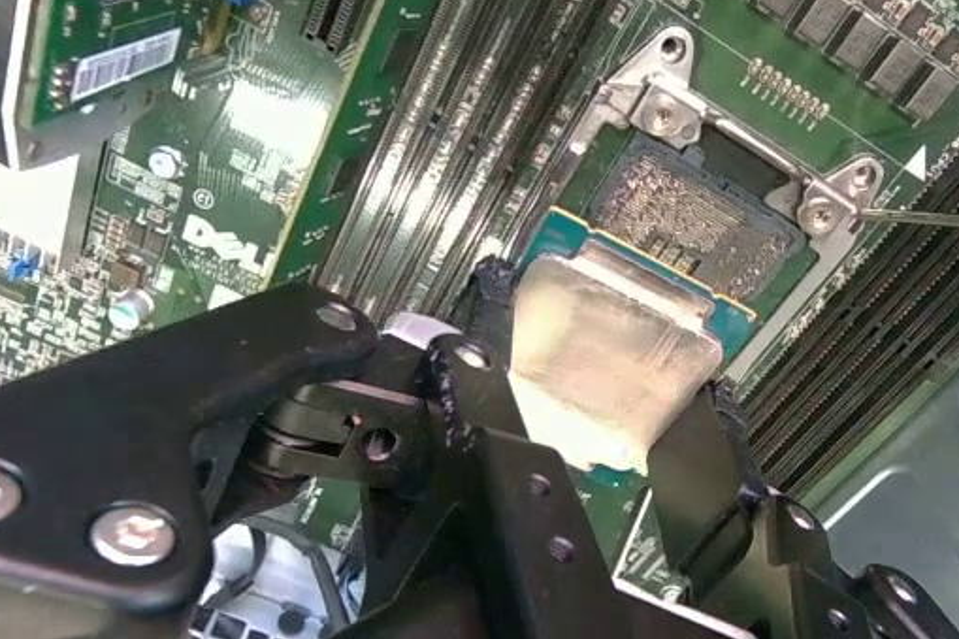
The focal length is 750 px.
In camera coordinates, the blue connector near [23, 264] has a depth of 20.0 cm.
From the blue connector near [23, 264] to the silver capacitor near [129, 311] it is 3.2 cm.
